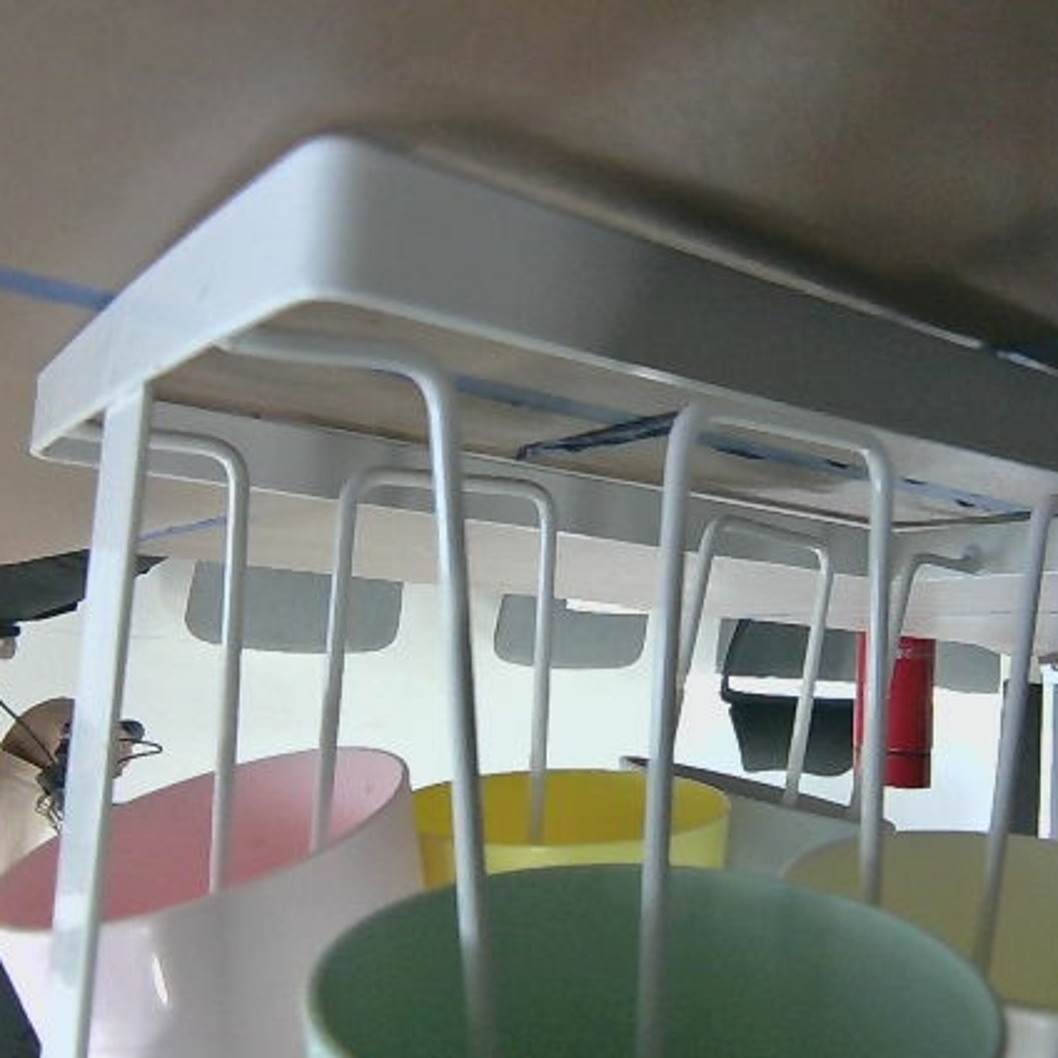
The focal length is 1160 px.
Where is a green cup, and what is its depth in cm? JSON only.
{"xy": [824, 1031], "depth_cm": 15.2}
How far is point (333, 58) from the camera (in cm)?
9.0
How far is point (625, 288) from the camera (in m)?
0.12
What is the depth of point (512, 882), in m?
0.16
